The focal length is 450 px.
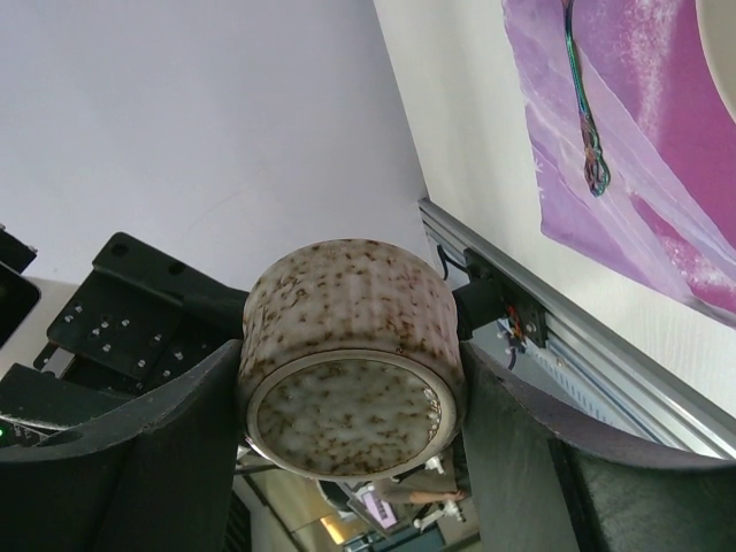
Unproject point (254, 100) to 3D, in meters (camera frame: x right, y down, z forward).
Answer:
(-0.181, -0.286, 0.716)

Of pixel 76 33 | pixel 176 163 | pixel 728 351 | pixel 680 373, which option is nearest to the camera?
pixel 728 351

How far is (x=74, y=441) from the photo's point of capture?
65mm

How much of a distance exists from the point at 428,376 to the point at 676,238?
254 millimetres

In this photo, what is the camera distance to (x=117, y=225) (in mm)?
748

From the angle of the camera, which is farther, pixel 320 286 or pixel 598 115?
pixel 598 115

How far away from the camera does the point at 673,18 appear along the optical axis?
224 millimetres

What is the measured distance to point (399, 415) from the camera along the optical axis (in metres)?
0.123

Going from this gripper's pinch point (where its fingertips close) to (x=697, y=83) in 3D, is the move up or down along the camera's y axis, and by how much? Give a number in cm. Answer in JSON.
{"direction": "up", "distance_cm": 12.0}

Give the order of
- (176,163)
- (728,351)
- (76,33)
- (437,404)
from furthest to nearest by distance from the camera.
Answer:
(176,163), (76,33), (728,351), (437,404)

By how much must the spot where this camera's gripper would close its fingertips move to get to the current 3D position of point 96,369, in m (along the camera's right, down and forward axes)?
(-0.132, 0.025, 0.074)

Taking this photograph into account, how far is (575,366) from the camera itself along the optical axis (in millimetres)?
509

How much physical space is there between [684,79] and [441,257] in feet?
2.056

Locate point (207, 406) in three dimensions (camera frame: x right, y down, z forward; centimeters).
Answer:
(-3.3, 2.6, 9.3)

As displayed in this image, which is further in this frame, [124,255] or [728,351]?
[728,351]

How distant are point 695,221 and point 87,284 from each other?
33.9 centimetres

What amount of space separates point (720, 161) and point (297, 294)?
24.1cm

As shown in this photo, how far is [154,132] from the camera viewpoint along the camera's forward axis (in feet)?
2.294

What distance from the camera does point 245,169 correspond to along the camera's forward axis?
2.494 ft

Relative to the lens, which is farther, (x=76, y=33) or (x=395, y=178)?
(x=395, y=178)

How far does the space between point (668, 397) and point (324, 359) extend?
0.376m

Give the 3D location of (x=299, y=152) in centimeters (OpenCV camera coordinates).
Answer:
(-11.7, -21.8, 77.0)

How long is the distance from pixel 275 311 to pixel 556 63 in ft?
1.000

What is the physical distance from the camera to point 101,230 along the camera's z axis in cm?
74.4

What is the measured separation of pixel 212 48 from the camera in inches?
26.30

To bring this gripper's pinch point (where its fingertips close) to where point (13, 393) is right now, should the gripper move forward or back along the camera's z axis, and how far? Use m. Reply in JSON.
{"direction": "forward", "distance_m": 0.039}

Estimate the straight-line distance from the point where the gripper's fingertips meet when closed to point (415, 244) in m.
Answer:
0.777
